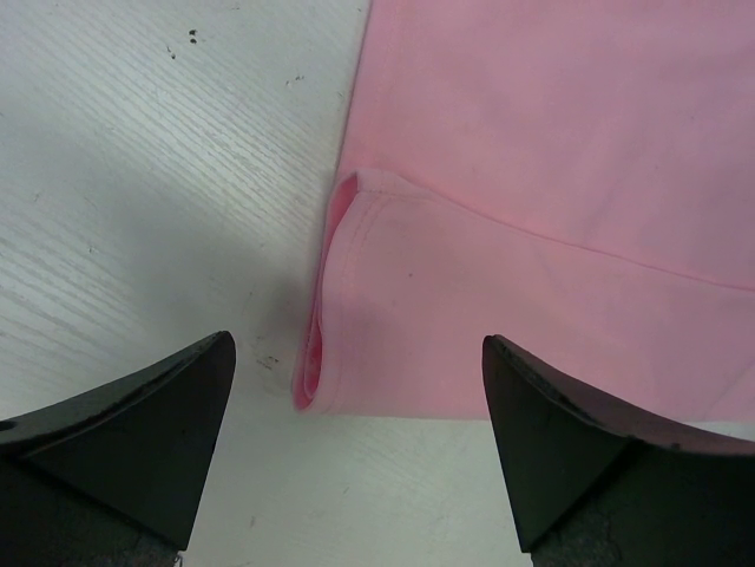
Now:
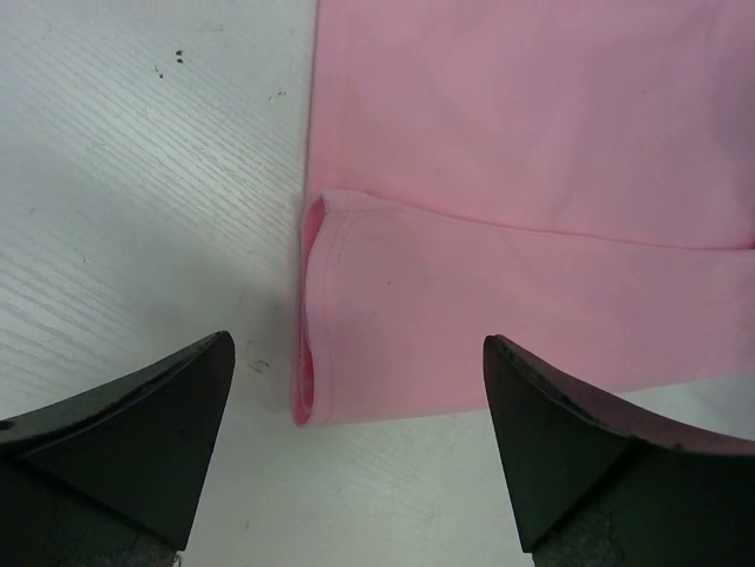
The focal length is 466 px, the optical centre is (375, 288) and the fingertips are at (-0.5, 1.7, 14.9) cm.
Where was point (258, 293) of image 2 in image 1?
[270, 287]
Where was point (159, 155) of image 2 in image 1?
[170, 141]
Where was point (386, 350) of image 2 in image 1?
[401, 345]
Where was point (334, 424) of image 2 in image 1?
[339, 413]
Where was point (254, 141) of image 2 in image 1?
[269, 128]
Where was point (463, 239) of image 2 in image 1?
[491, 238]
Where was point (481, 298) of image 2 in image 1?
[504, 302]
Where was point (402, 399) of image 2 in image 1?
[414, 398]
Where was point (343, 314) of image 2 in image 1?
[361, 300]
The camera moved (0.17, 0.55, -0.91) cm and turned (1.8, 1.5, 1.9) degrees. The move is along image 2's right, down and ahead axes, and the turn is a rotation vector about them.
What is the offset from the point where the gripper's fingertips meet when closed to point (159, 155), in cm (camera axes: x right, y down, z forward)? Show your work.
Match in image 1: (170, 141)
Lens distortion: small
With the camera's turn undone = (170, 141) rotated by (-1.8, -1.5, -1.9) degrees = (153, 162)
Disparity in y = 162 - 155 = 7 px, too small to triangulate
Estimated depth ≈ 18.7 cm
Right of the camera = (x - centre x) * depth / focal length = (159 - 375) * 18.7 / 466 = -8.7 cm
Down from the camera = (y - centre y) * depth / focal length = (155 - 288) * 18.7 / 466 = -5.3 cm
From the fingertips = (right, down, depth) - fingertips = (-8.7, -5.3, 18.7) - (-0.5, 1.7, 14.9) = (-8.2, -7.0, 3.8) cm
Between the fingers? no
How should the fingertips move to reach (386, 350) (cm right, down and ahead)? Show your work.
Match in image 1: (401, 345)
Lens distortion: small, but the point shifts too little to triangulate reliably
Estimated depth ≈ 24.3 cm
Right of the camera = (x - centre x) * depth / focal length = (386 - 375) * 24.3 / 466 = 0.6 cm
Down from the camera = (y - centre y) * depth / focal length = (350 - 288) * 24.3 / 466 = 3.2 cm
From the fingertips = (right, down, depth) - fingertips = (0.6, 3.2, 24.3) - (-0.5, 1.7, 14.9) = (1.1, 1.5, 9.4) cm
Between the fingers? no
